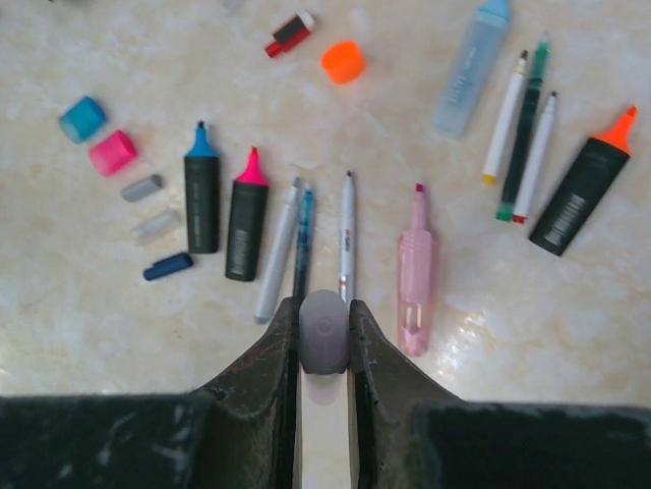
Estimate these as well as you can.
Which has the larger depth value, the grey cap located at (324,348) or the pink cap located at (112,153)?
The pink cap.
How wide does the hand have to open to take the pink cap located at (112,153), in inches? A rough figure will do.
1 in.
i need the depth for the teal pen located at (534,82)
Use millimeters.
280 mm.
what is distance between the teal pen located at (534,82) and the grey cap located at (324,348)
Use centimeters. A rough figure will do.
25 cm.
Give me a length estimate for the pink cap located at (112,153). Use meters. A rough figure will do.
0.04 m.
